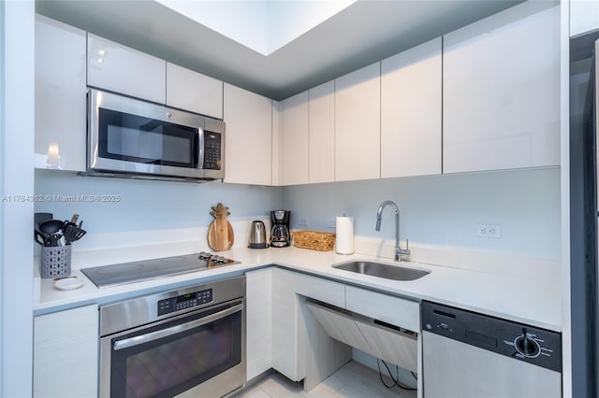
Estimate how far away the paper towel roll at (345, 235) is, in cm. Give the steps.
Opposite edges: (344, 216), (344, 255)
Physical size ≈ 28.4 cm
Size in pixels = 255 - 216 = 39 px
Focal length ≈ 280 px
Distance = focal length * physical size / size in pixels = 280 * 28.4 / 39 = 203.9 cm
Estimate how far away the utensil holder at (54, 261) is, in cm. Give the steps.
Opposite edges: (55, 246), (55, 278)
Physical size ≈ 16.0 cm
Size in pixels = 278 - 246 = 32 px
Distance = focal length * physical size / size in pixels = 280 * 16.0 / 32 = 140.0 cm
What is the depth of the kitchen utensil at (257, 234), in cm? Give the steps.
Opposite edges: (257, 220), (257, 248)
Physical size ≈ 24.1 cm
Size in pixels = 248 - 220 = 28 px
Distance = focal length * physical size / size in pixels = 280 * 24.1 / 28 = 241.0 cm
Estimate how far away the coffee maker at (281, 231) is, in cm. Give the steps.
Opposite edges: (280, 209), (280, 247)
Physical size ≈ 32.9 cm
Size in pixels = 247 - 209 = 38 px
Distance = focal length * physical size / size in pixels = 280 * 32.9 / 38 = 242.4 cm
